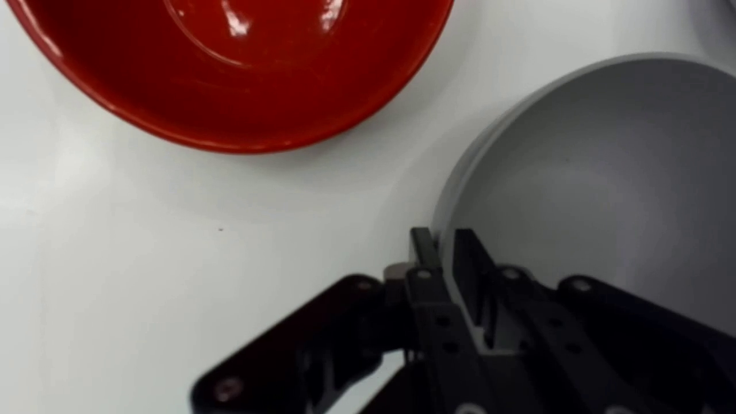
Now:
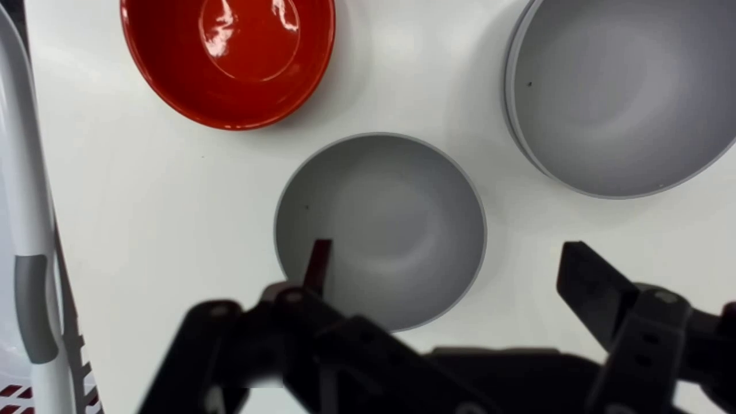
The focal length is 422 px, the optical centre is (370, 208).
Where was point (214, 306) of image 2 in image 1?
on the gripper
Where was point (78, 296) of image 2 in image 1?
out of view
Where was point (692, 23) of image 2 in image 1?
out of view
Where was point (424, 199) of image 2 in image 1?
[613, 189]
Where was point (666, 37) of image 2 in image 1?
out of view
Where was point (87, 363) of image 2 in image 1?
out of view
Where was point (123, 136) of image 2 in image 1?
[56, 236]
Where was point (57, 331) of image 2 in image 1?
out of view
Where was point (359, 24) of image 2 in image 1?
out of view
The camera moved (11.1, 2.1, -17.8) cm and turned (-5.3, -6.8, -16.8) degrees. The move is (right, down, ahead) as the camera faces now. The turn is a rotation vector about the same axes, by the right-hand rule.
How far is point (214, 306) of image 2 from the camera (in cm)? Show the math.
In image 1: it moves with the camera, so can't triangulate
Depth ~ 10.8 cm
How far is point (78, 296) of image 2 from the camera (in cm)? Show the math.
In image 1: out of view, so can't triangulate
Depth ~ 44.6 cm
